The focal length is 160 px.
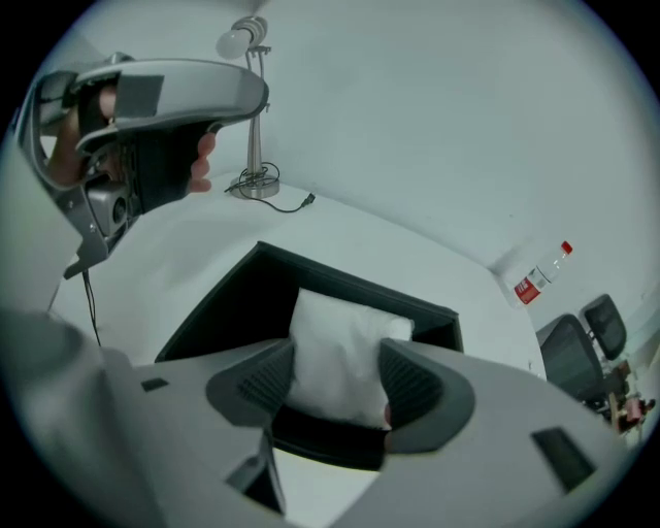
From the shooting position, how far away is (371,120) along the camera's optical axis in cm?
30.6

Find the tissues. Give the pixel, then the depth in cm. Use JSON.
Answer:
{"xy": [345, 335], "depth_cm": 9.8}

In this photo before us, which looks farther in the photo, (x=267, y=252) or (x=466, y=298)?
(x=466, y=298)

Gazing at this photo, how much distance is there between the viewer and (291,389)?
84mm

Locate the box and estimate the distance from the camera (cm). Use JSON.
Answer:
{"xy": [232, 304], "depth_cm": 11.8}

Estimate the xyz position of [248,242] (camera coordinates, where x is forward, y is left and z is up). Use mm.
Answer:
(270, 159, 37)

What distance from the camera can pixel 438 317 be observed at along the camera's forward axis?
0.373ft

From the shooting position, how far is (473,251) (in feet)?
1.213

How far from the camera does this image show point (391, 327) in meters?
0.100

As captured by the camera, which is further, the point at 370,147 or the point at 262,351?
the point at 370,147

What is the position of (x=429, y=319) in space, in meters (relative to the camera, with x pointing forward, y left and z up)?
(0.118, -0.083, -0.049)

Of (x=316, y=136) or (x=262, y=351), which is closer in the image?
(x=262, y=351)

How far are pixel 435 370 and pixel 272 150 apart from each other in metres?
0.653

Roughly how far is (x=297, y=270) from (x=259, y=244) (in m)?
0.042

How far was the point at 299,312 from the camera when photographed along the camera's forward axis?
104mm

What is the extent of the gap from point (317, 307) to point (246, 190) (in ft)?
1.359

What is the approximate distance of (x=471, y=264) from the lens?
14.13 inches

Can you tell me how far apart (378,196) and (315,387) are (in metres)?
0.454

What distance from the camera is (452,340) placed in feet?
0.331
